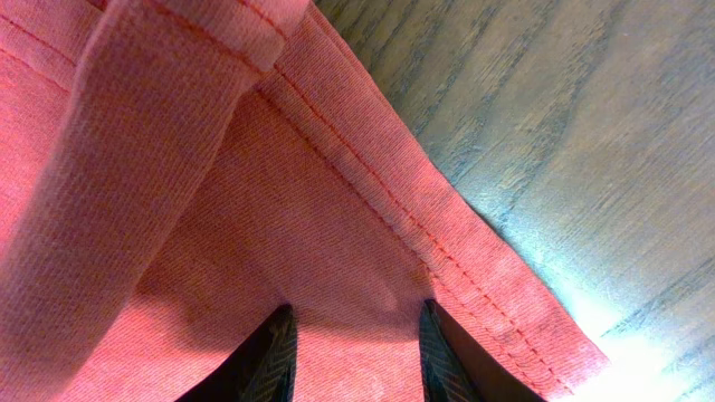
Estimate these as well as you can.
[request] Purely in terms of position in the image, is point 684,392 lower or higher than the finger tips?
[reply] lower
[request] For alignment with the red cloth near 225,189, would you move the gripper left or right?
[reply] left
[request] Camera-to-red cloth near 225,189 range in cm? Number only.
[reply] 8.4
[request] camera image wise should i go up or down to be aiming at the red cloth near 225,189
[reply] up
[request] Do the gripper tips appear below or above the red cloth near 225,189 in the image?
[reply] below
